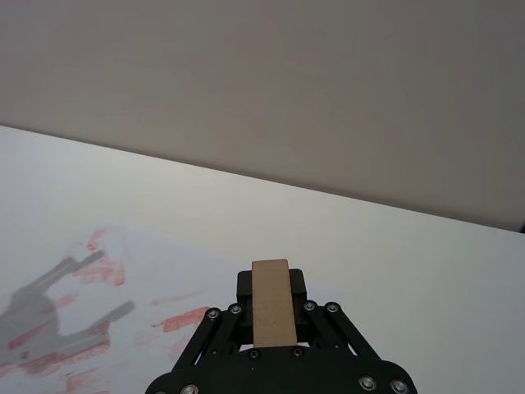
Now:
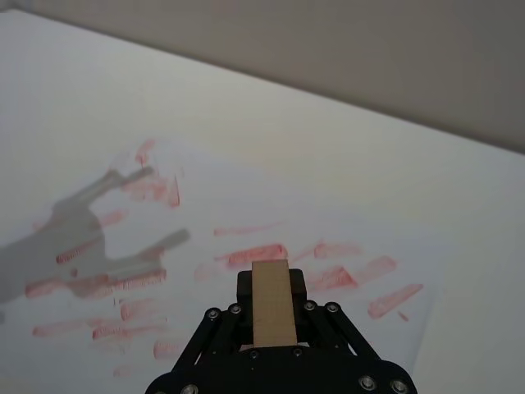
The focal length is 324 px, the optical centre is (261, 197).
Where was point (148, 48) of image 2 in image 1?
[105, 146]
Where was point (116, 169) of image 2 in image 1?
[71, 256]
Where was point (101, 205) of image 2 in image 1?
[55, 290]
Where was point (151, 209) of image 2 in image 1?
[99, 289]
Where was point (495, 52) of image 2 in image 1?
[361, 140]
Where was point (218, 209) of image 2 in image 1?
[158, 283]
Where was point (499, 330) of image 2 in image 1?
[379, 355]
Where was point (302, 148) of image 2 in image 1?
[230, 223]
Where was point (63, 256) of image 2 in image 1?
[15, 341]
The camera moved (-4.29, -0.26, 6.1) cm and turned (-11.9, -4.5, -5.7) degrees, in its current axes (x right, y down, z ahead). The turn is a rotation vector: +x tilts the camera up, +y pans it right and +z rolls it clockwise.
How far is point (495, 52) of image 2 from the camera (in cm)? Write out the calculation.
In image 1: (361, 140)
Lens distortion: small
Without the rotation = (361, 140) rotated by (11.9, 4.5, 5.7) degrees = (406, 77)
Parallax in x = 406 − 495 = -89 px
Pixels from centre = 406 − 261 = 145 px
Depth = (focal length × move right − pixels from centre × move ahead) / parallax = (324 × (-4.29) − 145 × 6.1) / (-89) = (-1389.96 − 884.5) / (-89) = -2274.46 / (-89) = 25.6 cm
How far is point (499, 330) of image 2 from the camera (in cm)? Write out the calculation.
In image 1: (379, 355)
Lens distortion: small
Without the rotation = (379, 355) rotated by (11.9, 4.5, 5.7) degrees = (386, 293)
Parallax in x = 386 − 499 = -113 px
Pixels from centre = 386 − 261 = 125 px
Depth = (focal length × move right − pixels from centre × move ahead) / parallax = (324 × (-4.29) − 125 × 6.1) / (-113) = (-1389.96 − 762.5) / (-113) = -2152.46 / (-113) = 19.0 cm
